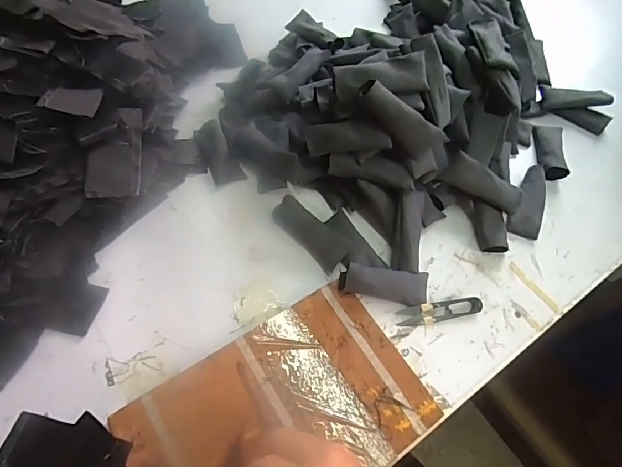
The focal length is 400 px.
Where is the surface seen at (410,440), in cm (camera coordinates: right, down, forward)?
(9.6, 19.9, 39.0)

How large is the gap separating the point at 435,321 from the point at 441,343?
1.01 inches

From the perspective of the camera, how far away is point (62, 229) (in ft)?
1.434

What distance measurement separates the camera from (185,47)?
0.643 metres

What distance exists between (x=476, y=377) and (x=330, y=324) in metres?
0.166

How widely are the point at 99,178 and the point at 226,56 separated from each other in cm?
33.3

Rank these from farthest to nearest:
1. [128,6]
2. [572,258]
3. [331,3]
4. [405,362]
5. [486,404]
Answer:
[486,404]
[331,3]
[128,6]
[572,258]
[405,362]

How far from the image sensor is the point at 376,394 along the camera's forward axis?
40.8 centimetres

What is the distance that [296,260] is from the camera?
49.2 centimetres

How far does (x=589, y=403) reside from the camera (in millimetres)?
928

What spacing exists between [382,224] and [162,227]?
0.896ft

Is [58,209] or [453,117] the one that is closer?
[58,209]

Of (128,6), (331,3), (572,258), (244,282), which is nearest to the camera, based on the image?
(244,282)

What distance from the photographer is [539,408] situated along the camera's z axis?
3.288ft

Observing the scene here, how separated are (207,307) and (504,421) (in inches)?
37.57

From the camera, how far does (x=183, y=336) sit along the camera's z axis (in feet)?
1.430

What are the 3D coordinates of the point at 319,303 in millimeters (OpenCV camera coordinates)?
(10, 78, 452)

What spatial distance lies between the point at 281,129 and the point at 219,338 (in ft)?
0.953

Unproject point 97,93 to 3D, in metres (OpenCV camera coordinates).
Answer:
(-0.236, -0.154, 0.448)

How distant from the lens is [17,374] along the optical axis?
399mm

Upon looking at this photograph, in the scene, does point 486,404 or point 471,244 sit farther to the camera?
point 486,404

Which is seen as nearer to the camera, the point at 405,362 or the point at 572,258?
the point at 405,362

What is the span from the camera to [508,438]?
3.489 ft
